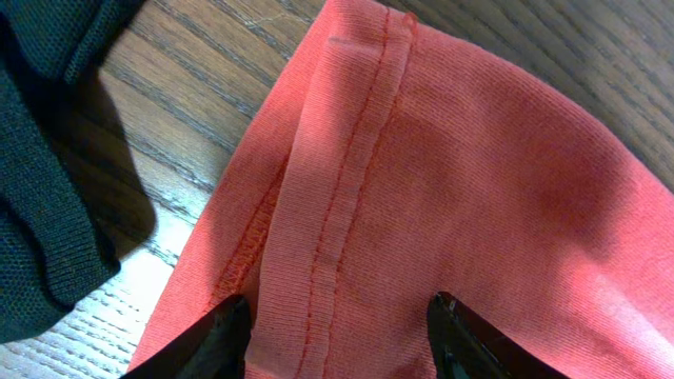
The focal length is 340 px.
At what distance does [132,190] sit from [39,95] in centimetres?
2.8

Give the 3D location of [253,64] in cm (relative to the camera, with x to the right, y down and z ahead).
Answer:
(-2.2, -3.2, 8.8)

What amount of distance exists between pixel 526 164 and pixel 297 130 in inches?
2.50

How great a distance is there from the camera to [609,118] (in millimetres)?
105

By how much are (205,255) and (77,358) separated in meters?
0.05

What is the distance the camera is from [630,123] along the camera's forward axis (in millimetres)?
106

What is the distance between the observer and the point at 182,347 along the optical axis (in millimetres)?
64

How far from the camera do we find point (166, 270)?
0.305ft

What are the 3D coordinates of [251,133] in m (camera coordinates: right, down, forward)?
(-0.023, -0.015, 0.088)

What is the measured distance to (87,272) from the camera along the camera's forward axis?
0.252 feet

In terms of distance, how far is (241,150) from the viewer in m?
0.09

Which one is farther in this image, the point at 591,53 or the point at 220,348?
the point at 591,53

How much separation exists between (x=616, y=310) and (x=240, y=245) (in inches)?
4.50

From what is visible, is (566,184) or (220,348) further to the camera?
(566,184)

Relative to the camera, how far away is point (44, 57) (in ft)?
0.24

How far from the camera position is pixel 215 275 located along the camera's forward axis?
0.290ft

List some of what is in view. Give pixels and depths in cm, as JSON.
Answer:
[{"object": "stitched hem", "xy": [348, 190], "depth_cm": 8.5}]
